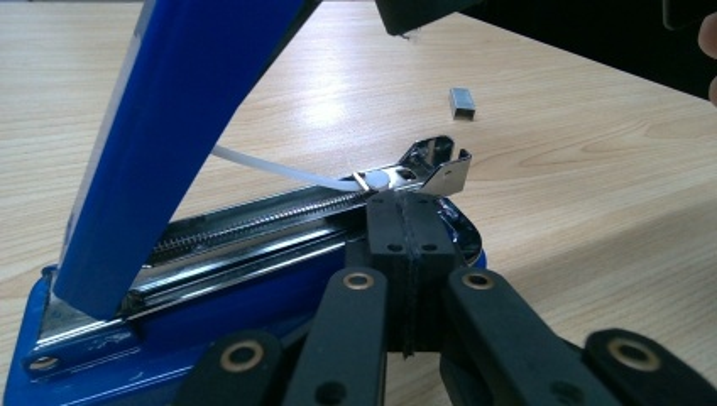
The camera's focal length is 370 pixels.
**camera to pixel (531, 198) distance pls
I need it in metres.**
Pixel (531, 198) sits about 0.170 m away.

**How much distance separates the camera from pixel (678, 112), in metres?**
Approximately 0.268 m.

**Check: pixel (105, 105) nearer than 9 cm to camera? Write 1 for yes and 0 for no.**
0

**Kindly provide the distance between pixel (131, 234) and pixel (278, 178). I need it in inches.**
Best guess: 4.2 in.

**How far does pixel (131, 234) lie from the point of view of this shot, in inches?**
2.5 in or so.

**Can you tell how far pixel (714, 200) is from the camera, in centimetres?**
Approximately 17.7 cm.

